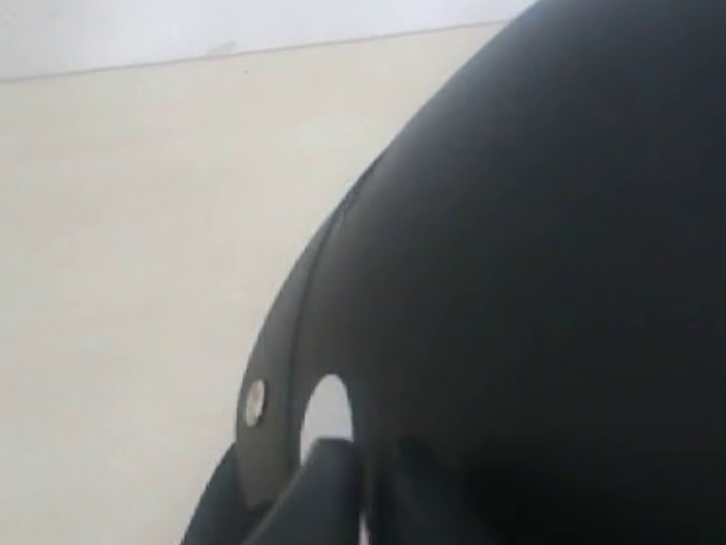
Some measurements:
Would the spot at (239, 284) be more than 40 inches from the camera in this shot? No
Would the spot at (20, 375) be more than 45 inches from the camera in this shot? No
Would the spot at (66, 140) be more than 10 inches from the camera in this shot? Yes
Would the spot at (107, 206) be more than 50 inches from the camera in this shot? No
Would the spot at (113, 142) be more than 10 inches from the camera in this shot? Yes
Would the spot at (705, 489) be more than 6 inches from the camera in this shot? No
